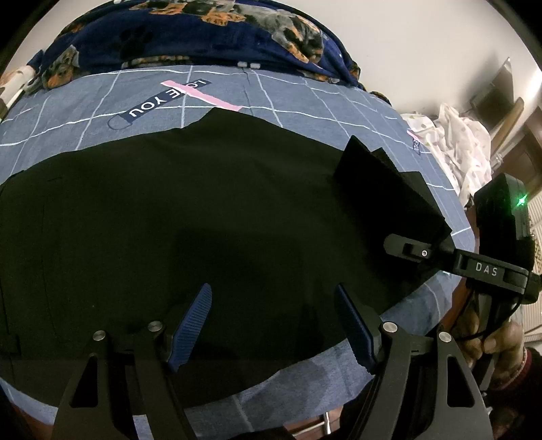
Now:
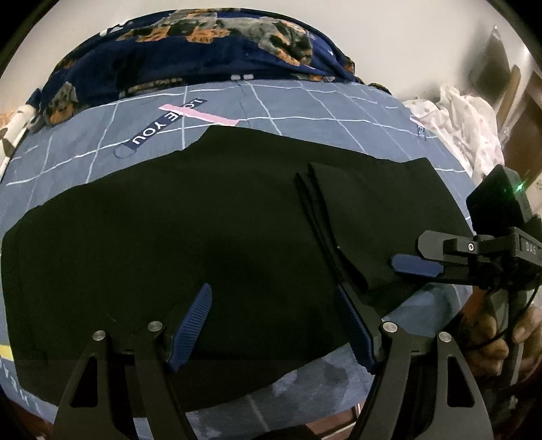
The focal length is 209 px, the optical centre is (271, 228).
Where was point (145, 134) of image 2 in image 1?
[143, 107]
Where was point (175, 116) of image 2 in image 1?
[177, 93]
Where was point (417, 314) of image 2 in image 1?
[400, 322]
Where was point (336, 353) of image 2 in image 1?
[323, 354]
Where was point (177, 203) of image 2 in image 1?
[172, 183]
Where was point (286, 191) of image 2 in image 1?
[285, 184]
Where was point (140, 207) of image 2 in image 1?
[131, 183]
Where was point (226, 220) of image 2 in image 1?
[222, 208]
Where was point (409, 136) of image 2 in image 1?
[404, 148]
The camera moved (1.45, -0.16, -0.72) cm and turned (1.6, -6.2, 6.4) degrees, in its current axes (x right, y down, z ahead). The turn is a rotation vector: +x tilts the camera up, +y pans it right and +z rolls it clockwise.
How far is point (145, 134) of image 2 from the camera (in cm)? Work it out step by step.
In image 1: (143, 107)
Lens distortion: too large to triangulate
Estimated depth ≈ 21.6 cm
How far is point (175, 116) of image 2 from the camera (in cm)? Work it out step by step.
In image 1: (177, 93)
Lens distortion: too large to triangulate
Estimated depth ≈ 24.4 cm
